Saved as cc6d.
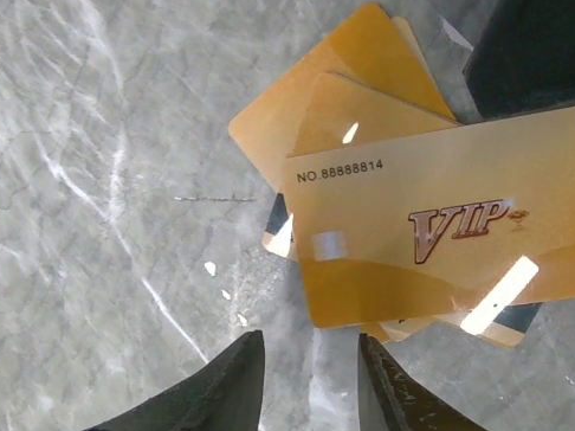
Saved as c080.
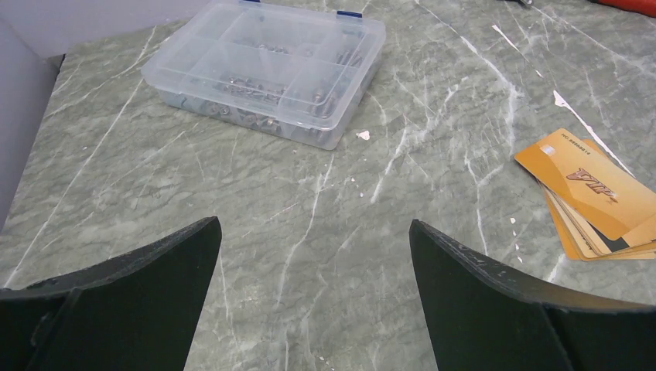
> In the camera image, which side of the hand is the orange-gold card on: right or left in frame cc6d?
right
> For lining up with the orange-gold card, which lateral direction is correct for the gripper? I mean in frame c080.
right
